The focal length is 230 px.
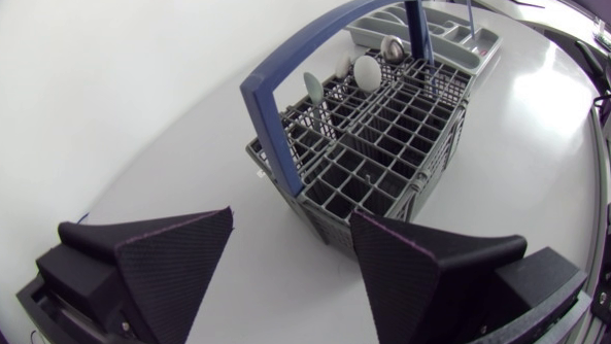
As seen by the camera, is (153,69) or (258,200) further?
(153,69)

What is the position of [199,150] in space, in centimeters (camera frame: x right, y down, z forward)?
(-22.1, -4.1, 45.0)

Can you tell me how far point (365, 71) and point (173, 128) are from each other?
53.9 centimetres

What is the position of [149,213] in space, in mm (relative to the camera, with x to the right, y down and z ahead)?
(-305, 88, 382)

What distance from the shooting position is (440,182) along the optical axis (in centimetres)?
26.3

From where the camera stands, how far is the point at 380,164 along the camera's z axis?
0.540 feet

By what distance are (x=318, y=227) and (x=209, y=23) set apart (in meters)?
0.595

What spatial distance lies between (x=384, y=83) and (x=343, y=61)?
0.058 m

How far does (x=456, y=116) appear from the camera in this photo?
171 mm

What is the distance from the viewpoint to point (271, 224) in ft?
0.991

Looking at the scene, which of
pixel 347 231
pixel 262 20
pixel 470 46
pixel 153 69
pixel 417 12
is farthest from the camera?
pixel 262 20

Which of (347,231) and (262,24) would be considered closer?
(347,231)

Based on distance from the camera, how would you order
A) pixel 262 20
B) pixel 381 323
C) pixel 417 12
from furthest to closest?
pixel 262 20
pixel 417 12
pixel 381 323

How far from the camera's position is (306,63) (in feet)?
1.780

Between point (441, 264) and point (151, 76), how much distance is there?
25.85 inches

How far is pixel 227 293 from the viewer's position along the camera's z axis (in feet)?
0.841

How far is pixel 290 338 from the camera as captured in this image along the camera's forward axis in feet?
0.678

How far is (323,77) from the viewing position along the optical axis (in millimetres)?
480

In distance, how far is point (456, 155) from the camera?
0.909 feet

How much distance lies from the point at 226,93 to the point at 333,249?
0.496m

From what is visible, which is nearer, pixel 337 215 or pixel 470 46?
pixel 337 215

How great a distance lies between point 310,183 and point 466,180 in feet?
0.720

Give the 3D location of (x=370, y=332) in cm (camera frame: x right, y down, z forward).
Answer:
(6.5, 16.4, 19.0)
